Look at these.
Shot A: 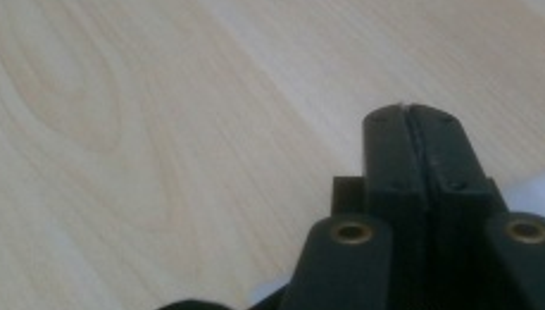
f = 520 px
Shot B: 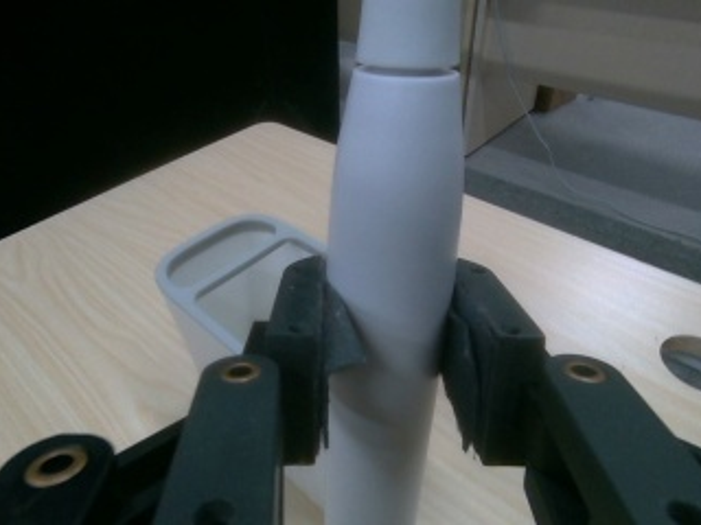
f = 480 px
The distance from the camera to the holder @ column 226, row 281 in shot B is 247 mm.
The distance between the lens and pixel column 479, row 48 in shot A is 151 mm.
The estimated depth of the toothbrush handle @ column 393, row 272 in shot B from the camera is 84 mm.
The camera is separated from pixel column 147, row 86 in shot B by 955 mm.
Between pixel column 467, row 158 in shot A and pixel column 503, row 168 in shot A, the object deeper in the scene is pixel column 503, row 168 in shot A.
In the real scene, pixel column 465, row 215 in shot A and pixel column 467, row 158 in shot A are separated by 13 mm, point to point.
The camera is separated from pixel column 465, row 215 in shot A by 74 mm.
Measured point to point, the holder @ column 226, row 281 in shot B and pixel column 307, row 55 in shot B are 1147 mm apart.
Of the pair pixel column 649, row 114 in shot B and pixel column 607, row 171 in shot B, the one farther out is pixel column 649, row 114 in shot B.
